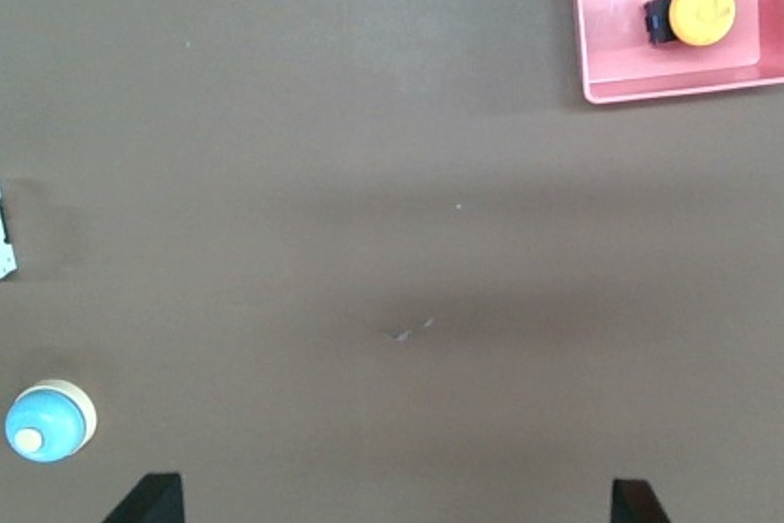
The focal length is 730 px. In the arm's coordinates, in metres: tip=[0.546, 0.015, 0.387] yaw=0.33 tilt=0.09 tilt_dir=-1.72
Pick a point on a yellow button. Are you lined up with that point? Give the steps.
Yellow button: at (705, 10)
Going straight down, the gripper lands at: (453, 210)
Gap right in the image ≈ 0.156 m
Gap up in the image ≈ 0.135 m
Image right, in the arm's axes = (cos(yaw), sin(yaw)) = (cos(0.33), sin(0.33)) = (0.946, 0.324)
Image up, in the arm's axes = (-sin(yaw), cos(yaw)) = (-0.324, 0.946)
Move = gap right × image right + gap up × image up = 0.156 × (0.946, 0.324) + 0.135 × (-0.324, 0.946) = (0.104, 0.178) m
Target = tip + move = (0.546, 0.015) + (0.104, 0.178) = (0.650, 0.193) m
Distance to move = √(0.104² + 0.178²) = 0.206 m
Lined up (within 0.02 m)? 0.206 ≥ 0.02, so no
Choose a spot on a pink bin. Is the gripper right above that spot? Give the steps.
Pink bin: at (694, 89)
Going straight down, the gripper lands at: (453, 210)
Gap right in the image ≈ 0.155 m
Gap up in the image ≈ 0.089 m
Image right, in the arm's axes = (cos(yaw), sin(yaw)) = (cos(0.33), sin(0.33)) = (0.946, 0.324)
Image up, in the arm's axes = (-sin(yaw), cos(yaw)) = (-0.324, 0.946)
Move = gap right × image right + gap up × image up = 0.155 × (0.946, 0.324) + 0.089 × (-0.324, 0.946) = (0.118, 0.134) m
Target = tip + move = (0.546, 0.015) + (0.118, 0.134) = (0.664, 0.149) m
Distance to move = √(0.118² + 0.134²) = 0.179 m
Lined up (within 0.02 m)? 0.179 ≥ 0.02, so no
